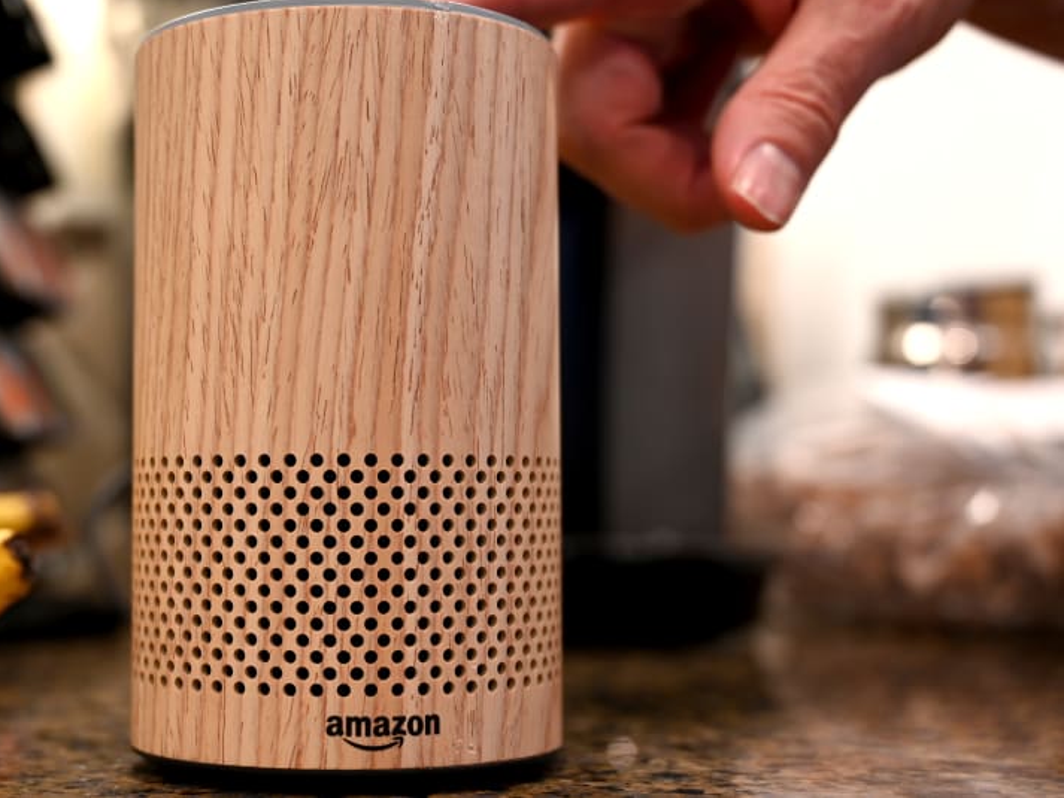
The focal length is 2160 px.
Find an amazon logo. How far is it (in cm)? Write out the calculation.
Position in the image: (379, 730)
Edges: (324, 733), (439, 727)
Apparent size = sqrt((439 - 324)^2 + (733 - 727)^2) = 115 px
Real size: about 2.4 cm
Depth = focal length * real size / apparent size = 2160 * 2.4 / 115 = 45.1 cm
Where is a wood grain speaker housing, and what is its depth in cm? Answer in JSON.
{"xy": [346, 385], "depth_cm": 44.7}
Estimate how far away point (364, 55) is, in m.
0.45
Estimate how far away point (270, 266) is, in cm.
45.3
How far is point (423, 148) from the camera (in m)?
0.45
